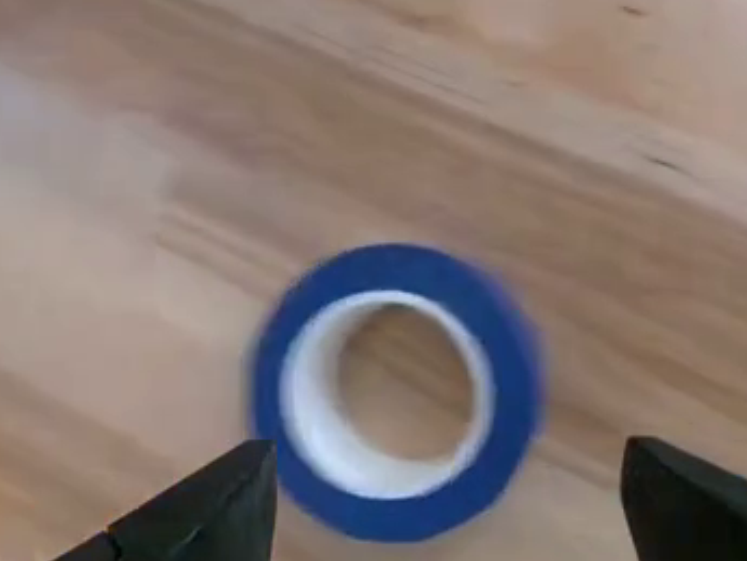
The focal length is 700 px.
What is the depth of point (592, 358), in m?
0.16
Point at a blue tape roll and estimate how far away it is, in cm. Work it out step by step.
Pixel: (392, 499)
Endpoints: (396, 245), (396, 540)
Span in pixels = 540 − 245 = 295 px
Actual span ≈ 6.1 cm
Depth = focal length × actual span ÷ span in pixels = 700 × 6.1 ÷ 295 = 14.5 cm
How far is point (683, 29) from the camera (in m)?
0.15
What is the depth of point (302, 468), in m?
0.15
